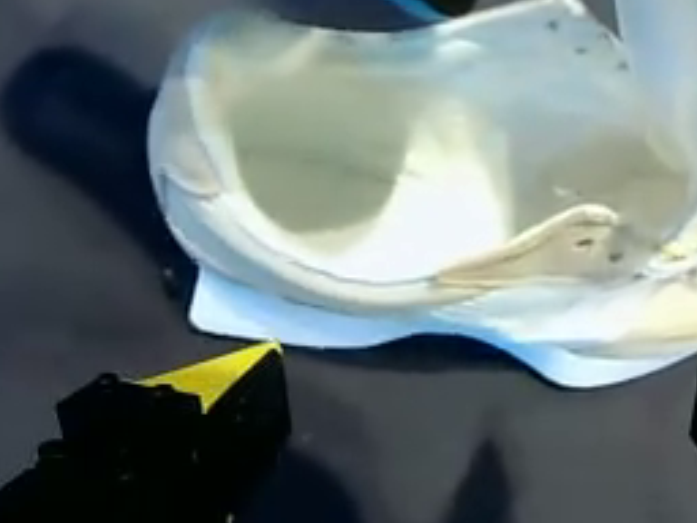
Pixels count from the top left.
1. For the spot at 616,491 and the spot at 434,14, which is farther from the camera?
My answer is the spot at 616,491.
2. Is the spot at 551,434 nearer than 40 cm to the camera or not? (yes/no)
yes
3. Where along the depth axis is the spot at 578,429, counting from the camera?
The spot at 578,429 sits about 22.6 cm away.
